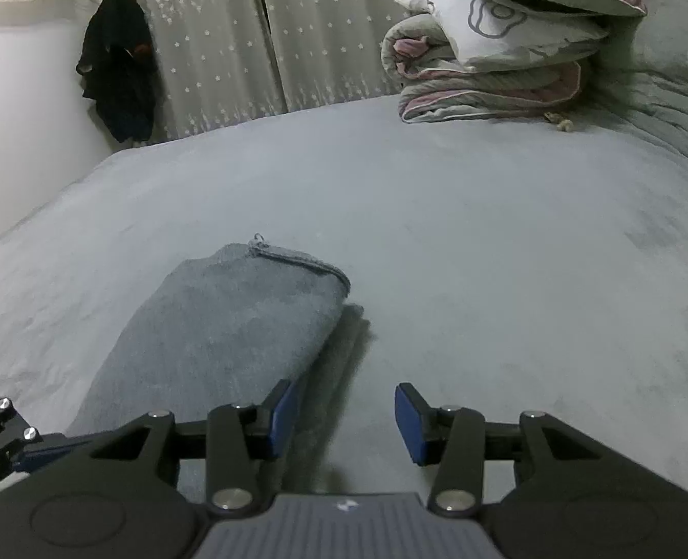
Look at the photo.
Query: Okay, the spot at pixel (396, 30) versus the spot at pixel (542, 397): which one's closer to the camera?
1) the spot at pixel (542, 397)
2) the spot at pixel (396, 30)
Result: 1) the spot at pixel (542, 397)
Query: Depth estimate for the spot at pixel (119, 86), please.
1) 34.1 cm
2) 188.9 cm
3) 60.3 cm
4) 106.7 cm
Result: 2) 188.9 cm
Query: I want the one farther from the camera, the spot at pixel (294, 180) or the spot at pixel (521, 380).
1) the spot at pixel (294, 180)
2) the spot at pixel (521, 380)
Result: 1) the spot at pixel (294, 180)
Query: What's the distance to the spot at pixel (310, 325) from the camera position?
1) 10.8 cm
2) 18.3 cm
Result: 2) 18.3 cm
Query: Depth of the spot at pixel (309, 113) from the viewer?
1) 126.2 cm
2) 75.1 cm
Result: 1) 126.2 cm
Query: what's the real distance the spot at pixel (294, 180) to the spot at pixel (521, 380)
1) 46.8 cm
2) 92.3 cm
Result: 1) 46.8 cm
